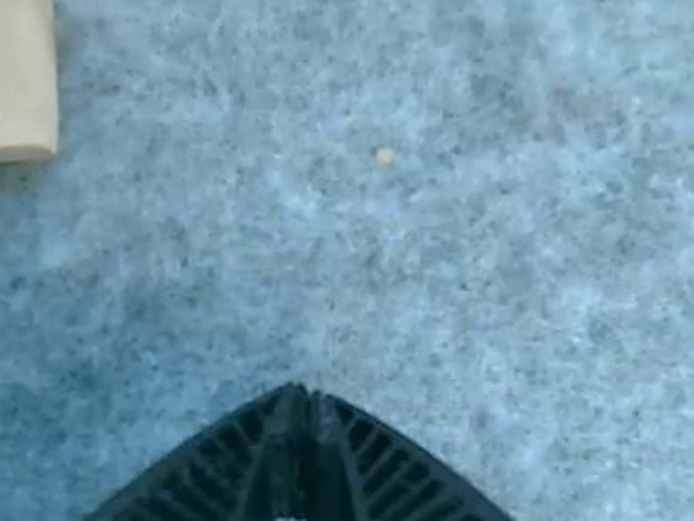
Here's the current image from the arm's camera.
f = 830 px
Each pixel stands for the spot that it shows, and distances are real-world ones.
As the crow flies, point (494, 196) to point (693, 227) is 1.3 inches.
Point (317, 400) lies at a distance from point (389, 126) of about 1.9 inches.
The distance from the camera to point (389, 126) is 5.5 inches.
